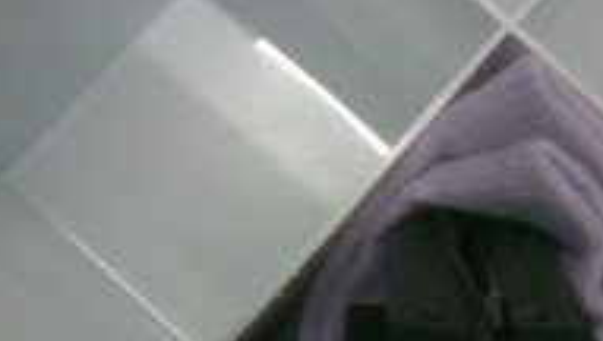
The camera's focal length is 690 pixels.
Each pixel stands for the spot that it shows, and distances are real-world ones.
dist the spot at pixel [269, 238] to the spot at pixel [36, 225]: 46 mm
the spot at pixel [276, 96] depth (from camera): 146 mm
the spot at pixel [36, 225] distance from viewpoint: 143 mm
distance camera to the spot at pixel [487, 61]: 94 mm
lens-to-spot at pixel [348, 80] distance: 145 mm
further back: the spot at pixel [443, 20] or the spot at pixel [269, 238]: The spot at pixel [269, 238]
